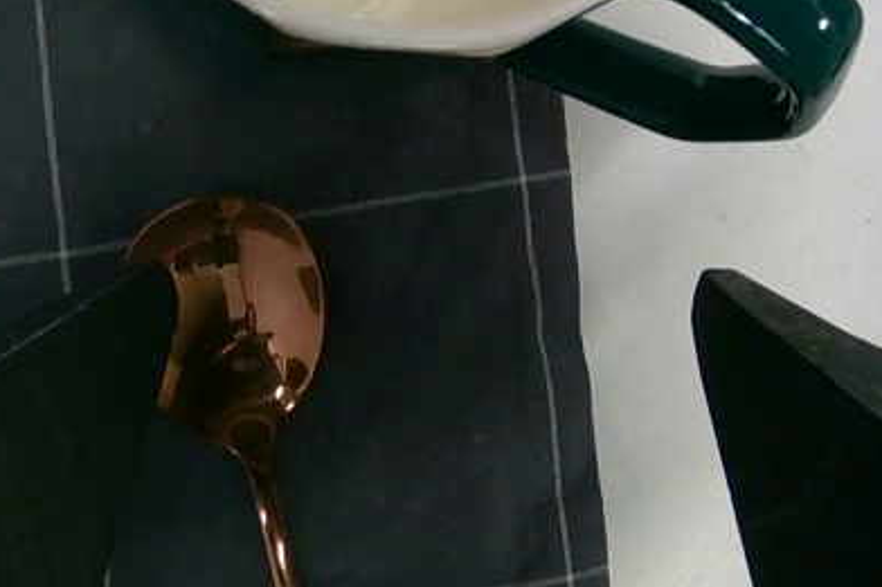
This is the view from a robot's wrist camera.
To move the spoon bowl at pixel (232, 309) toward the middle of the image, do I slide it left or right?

Right.

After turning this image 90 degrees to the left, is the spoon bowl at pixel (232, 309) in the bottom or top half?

Bottom.

